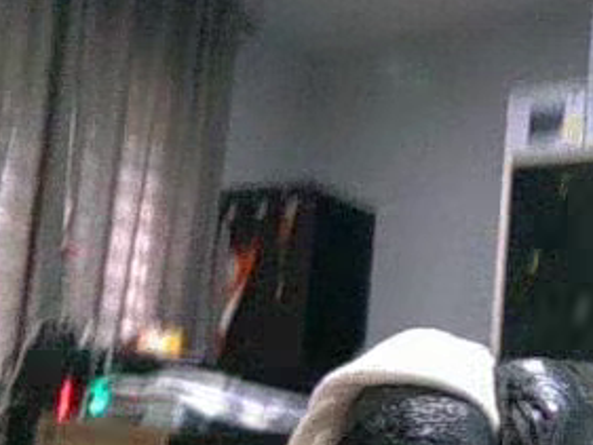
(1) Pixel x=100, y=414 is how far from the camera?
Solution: approximately 102.2 cm
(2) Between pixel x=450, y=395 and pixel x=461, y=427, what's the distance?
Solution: approximately 0.7 cm
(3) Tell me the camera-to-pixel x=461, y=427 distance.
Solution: approximately 7.4 cm
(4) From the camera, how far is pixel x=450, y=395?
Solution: approximately 8.0 cm
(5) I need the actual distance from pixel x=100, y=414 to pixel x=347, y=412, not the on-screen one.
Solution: approximately 98.9 cm
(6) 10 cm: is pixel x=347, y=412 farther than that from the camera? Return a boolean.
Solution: false
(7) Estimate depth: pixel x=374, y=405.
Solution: approximately 8.1 cm
